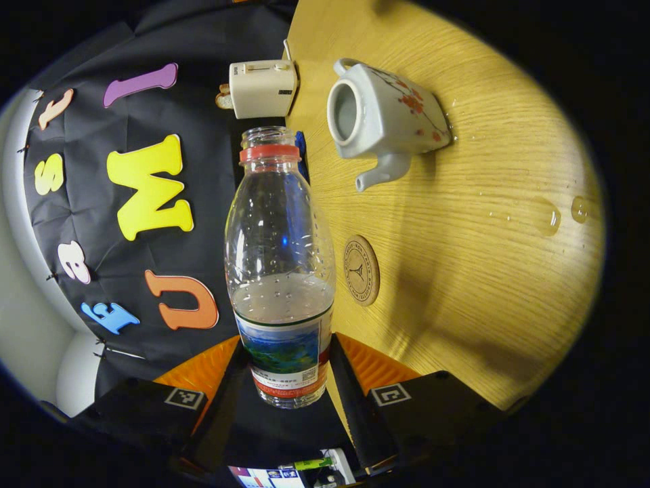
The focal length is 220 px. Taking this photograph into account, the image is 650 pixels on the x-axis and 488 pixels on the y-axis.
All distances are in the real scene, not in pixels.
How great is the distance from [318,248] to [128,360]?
4.471 ft

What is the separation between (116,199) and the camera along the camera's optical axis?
0.435 metres

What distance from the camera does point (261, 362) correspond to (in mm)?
97

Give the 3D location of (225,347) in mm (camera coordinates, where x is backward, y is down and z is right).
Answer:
(-103, 69, -56)

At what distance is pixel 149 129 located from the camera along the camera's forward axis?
399 mm

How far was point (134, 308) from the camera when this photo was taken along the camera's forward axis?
0.592 m

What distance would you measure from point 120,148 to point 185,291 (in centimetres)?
60.8

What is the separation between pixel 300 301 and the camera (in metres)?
0.092

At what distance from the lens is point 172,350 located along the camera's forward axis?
0.681 m

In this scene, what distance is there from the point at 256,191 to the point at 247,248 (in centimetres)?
2.9

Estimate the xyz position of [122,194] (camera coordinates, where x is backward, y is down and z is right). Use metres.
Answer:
(-0.438, -0.185, -0.617)

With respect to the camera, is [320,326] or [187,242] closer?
[320,326]

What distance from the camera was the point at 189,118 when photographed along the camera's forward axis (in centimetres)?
43.0

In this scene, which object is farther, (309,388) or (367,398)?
(309,388)

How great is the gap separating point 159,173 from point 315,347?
65.6 cm

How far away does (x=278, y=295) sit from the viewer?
88 mm

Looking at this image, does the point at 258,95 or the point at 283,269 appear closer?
the point at 283,269

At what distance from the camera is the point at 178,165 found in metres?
0.468

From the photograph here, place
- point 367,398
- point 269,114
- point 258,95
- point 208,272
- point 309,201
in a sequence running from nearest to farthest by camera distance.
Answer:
point 367,398 < point 309,201 < point 258,95 < point 269,114 < point 208,272

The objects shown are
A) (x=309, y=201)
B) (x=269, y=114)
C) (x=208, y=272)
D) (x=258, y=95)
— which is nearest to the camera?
(x=309, y=201)

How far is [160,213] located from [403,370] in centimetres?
68.4

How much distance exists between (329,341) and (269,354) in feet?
0.122

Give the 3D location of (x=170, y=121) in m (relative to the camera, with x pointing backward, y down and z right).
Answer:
(-0.414, -0.419, -0.428)
